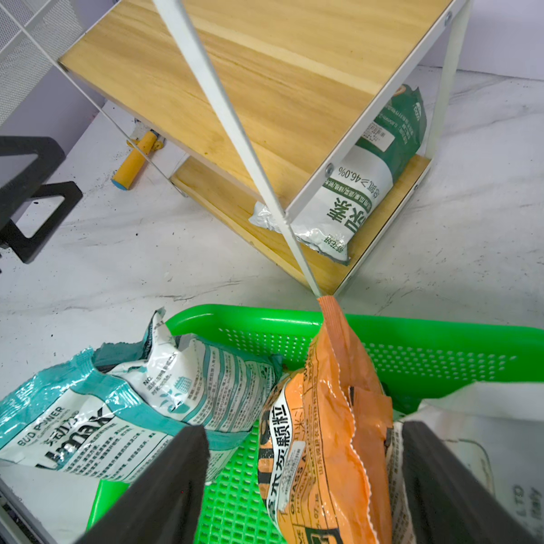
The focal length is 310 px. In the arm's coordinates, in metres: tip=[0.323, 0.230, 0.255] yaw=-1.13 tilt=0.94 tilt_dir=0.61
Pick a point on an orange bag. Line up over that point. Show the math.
Orange bag: pixel (331, 424)
Spot straight below the gripper: (334, 434)
Gap right in the image ≈ -0.001 m
Gap up in the image ≈ 0.005 m
Image right, in the arm's axes = (cos(yaw), sin(yaw)) = (cos(-1.13), sin(-1.13)) = (0.427, -0.904)
Image up, in the arm's axes = (-sin(yaw), cos(yaw)) = (0.904, 0.427)
Move = gap right * image right + gap up * image up = -0.001 * (0.427, -0.904) + 0.005 * (0.904, 0.427) = (0.004, 0.003) m
Goal = tip + move = (0.323, 0.230) + (0.004, 0.003) = (0.327, 0.233) m
Length of the move = sqrt(0.004^2 + 0.003^2) = 0.005 m
Lined up before the move (within 0.02 m)? 0.005 < 0.02, so yes
